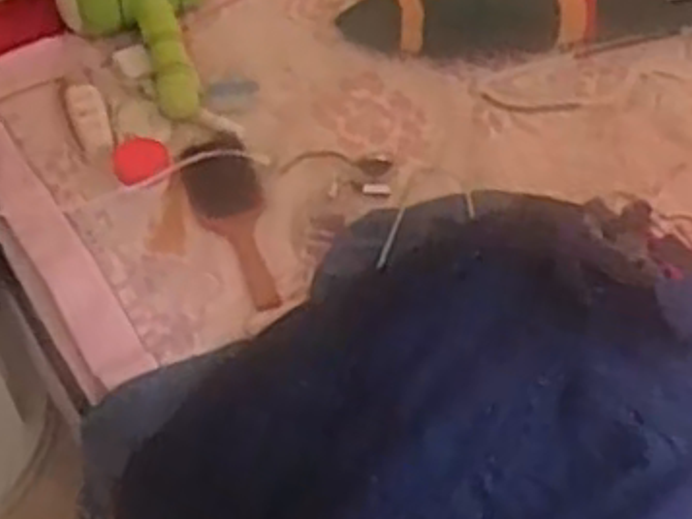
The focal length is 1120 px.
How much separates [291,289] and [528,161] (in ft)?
1.012

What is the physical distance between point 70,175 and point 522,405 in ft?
1.911

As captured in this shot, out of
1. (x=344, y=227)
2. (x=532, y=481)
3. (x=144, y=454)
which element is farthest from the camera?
(x=344, y=227)

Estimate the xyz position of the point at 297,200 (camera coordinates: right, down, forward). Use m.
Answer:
(-0.053, -0.065, 1.226)

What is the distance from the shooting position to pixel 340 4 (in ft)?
4.516

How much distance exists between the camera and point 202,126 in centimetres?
127.9

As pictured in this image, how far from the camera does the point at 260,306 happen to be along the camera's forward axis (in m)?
1.167

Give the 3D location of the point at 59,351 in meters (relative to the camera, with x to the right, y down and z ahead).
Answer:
(-0.294, 0.094, 1.136)

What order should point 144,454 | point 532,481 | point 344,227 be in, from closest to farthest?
1. point 532,481
2. point 144,454
3. point 344,227

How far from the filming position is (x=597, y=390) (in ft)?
3.136

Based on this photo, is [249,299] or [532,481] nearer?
[532,481]

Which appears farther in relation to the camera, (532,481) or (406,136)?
(406,136)

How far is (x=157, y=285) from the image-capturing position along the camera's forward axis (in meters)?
1.168

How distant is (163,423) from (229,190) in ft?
0.929

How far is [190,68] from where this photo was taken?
4.328ft

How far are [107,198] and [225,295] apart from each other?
185 millimetres

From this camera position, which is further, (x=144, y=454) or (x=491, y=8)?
(x=491, y=8)

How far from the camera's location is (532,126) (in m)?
1.299

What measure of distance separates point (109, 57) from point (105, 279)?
302 mm

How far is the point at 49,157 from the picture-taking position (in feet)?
4.078

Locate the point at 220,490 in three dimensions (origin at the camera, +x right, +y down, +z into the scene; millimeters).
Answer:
(-116, 213, 1018)

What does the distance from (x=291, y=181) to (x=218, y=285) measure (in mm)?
154

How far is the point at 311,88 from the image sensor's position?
1.320 meters
